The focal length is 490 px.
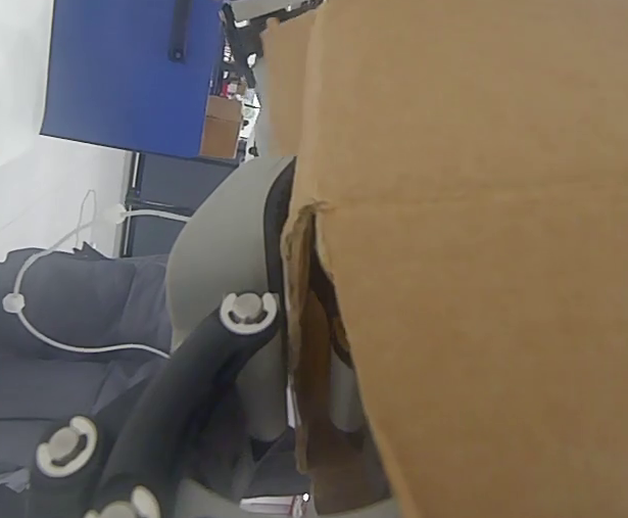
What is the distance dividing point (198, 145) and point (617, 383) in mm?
712

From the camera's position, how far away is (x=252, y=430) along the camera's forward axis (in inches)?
3.72

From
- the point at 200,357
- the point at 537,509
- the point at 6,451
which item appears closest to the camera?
the point at 537,509

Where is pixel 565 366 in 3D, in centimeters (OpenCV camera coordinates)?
(3.4, 1.5, 6.8)

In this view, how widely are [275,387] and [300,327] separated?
1.2 centimetres

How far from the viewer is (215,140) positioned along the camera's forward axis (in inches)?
33.05

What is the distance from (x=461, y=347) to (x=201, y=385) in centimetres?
4.0

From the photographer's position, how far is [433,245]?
0.248 feet

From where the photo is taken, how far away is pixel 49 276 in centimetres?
89.2

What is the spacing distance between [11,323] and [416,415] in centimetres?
97.5

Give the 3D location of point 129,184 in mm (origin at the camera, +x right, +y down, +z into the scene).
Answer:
(-1681, -675, 4374)

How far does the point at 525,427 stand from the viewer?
65 mm

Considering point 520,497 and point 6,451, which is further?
point 6,451

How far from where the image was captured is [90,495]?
7.0cm

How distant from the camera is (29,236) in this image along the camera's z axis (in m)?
2.438

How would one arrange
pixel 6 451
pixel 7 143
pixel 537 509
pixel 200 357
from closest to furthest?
pixel 537 509 < pixel 200 357 < pixel 7 143 < pixel 6 451

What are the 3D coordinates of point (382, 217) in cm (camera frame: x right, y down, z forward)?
(1.1, -0.7, 7.8)

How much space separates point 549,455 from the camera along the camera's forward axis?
0.210 feet

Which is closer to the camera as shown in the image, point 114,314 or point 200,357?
point 200,357

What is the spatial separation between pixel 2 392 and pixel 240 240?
0.865 m

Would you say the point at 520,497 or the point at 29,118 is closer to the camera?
the point at 520,497

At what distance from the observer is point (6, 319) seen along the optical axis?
0.866 metres
